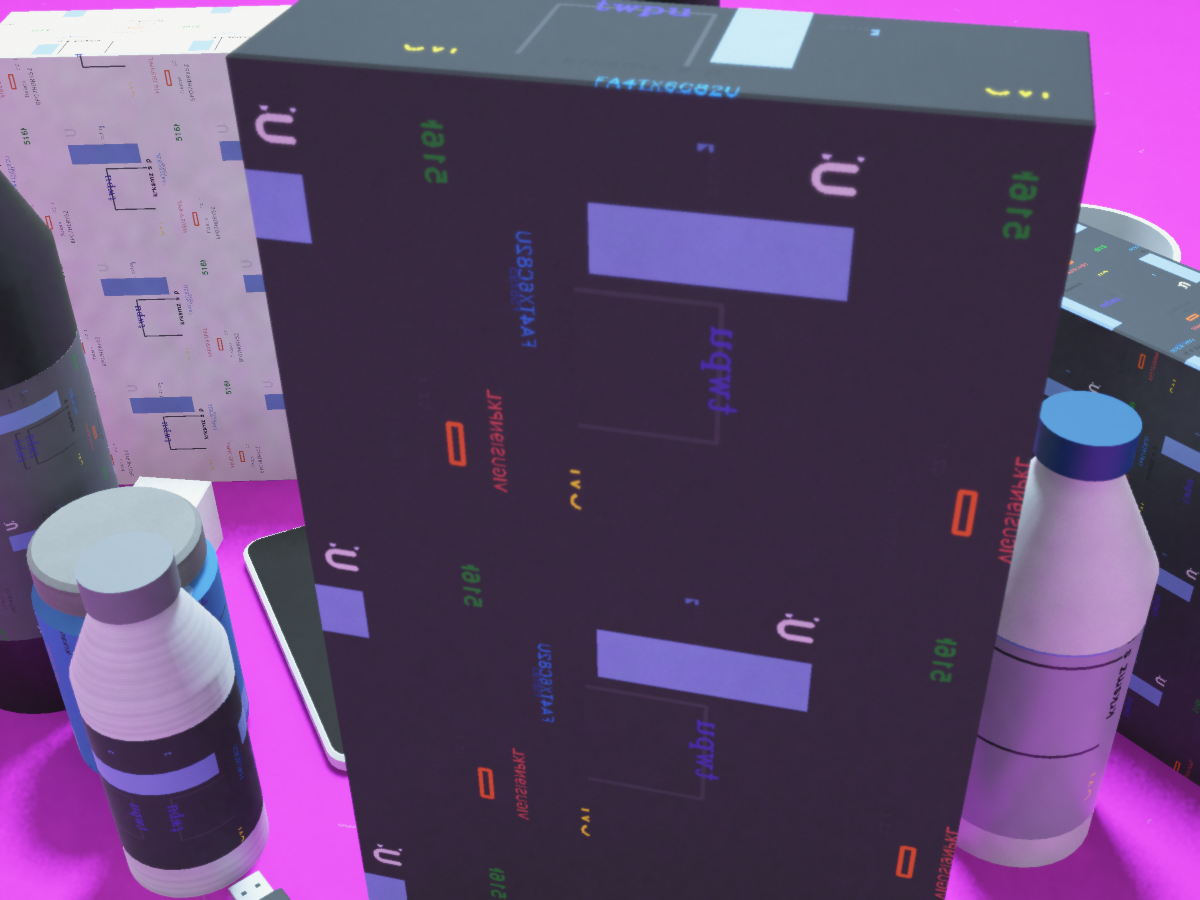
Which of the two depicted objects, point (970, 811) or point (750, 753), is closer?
point (750, 753)

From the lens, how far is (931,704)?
368 mm

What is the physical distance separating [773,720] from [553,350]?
123 mm

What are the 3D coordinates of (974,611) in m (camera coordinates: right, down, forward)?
(0.091, 0.039, 0.348)

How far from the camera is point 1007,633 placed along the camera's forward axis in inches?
17.82

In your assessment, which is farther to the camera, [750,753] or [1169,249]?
[1169,249]

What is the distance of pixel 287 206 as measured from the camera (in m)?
0.331

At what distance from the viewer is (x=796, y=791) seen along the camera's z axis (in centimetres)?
39.9

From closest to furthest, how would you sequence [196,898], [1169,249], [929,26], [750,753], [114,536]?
[929,26] → [750,753] → [114,536] → [196,898] → [1169,249]

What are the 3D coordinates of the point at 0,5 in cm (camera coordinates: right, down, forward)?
(-55.2, -40.9, 131.4)

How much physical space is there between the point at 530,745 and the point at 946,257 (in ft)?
0.643

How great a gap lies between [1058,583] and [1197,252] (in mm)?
528

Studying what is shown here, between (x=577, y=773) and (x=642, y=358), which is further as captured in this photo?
(x=577, y=773)

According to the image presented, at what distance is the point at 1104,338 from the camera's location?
0.492 m

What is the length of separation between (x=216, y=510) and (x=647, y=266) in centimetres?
39.2

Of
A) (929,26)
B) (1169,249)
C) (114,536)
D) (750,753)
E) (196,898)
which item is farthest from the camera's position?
(1169,249)

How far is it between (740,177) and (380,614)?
0.561ft

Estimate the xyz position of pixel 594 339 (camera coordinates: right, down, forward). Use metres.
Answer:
(-0.001, -0.026, 0.331)

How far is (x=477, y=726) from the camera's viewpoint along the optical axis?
1.368ft

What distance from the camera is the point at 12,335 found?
489 millimetres

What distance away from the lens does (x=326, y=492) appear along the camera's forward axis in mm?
379

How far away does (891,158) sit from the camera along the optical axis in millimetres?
288

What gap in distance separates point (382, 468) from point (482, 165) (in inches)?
3.67
